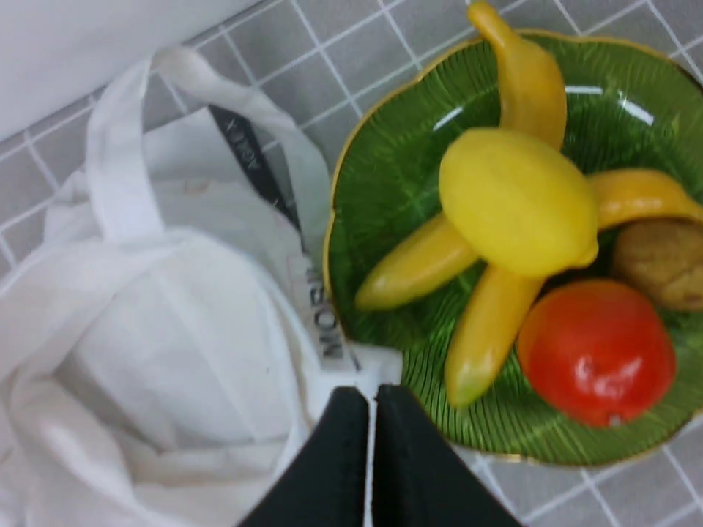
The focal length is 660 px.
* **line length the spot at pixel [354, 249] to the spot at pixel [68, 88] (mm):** 211
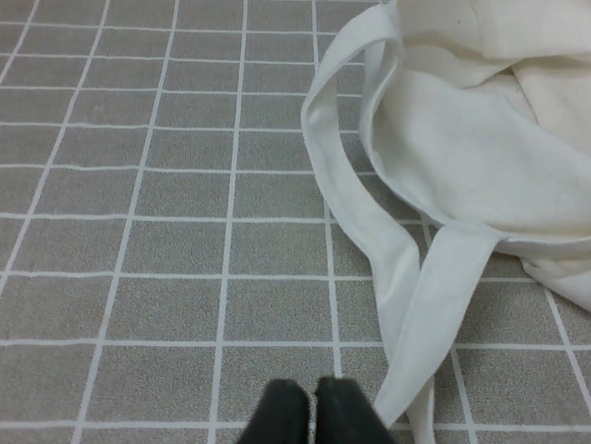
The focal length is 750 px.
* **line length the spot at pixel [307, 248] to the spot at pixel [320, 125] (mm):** 55
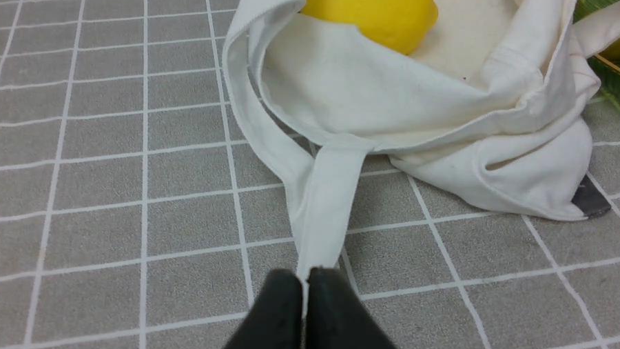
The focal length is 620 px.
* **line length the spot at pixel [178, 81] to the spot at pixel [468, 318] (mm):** 229
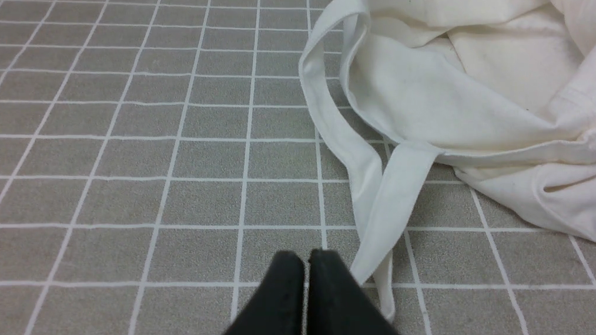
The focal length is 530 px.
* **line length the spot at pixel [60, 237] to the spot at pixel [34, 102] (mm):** 130
